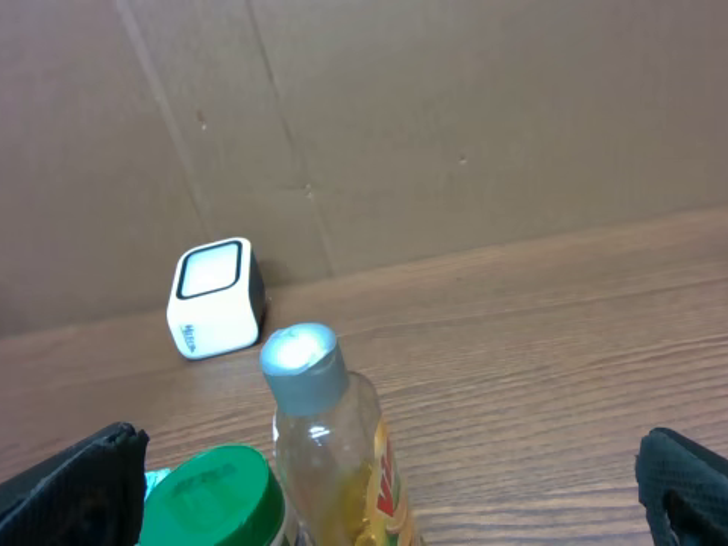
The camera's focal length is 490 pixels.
Would you say the silver cap at x=302, y=361 or the green-lidded jar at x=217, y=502 is closer to the gripper's fingertips?
[A] the silver cap [B] the green-lidded jar
A
which direction does the yellow bottle need to be dragged to reach the green-lidded jar, right or left?
[A] left [B] right
A
Regarding the picture, is the silver cap at x=302, y=361 down or up from the yellow bottle?
[A] down [B] up
B
fingertips short of the yellow bottle after moving the gripper 9 cm forward?
[A] No [B] Yes
A
